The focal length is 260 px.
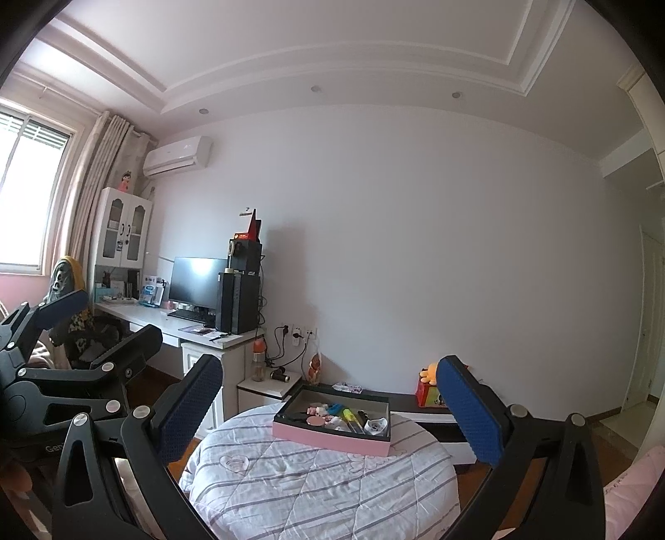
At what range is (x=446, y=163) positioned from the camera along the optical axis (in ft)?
5.098

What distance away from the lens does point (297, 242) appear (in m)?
1.733

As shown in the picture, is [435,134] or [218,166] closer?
[435,134]

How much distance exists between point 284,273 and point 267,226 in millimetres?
373

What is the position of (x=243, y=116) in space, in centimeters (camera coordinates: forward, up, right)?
(191.1, 155.2, -76.8)

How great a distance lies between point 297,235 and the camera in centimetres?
173.6

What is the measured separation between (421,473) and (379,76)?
6.759 feet

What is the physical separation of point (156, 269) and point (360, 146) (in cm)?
206.1

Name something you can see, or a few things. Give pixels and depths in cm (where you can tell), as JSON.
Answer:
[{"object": "striped quilted cover", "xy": [290, 482], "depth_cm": 37.2}, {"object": "pink-sided tray", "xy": [328, 438], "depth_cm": 50.5}, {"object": "yellow marker", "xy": [348, 414]}]

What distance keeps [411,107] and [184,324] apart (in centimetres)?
232.7

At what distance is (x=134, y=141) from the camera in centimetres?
181.8

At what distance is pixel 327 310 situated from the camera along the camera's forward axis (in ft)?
5.476

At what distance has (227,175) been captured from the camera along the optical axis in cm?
189.4

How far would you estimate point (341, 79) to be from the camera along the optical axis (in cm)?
140.8

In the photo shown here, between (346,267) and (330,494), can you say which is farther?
(346,267)

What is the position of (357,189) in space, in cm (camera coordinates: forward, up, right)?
(167.2, 65.4, 20.8)

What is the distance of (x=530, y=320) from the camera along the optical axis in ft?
4.551

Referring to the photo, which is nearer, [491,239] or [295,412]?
[295,412]
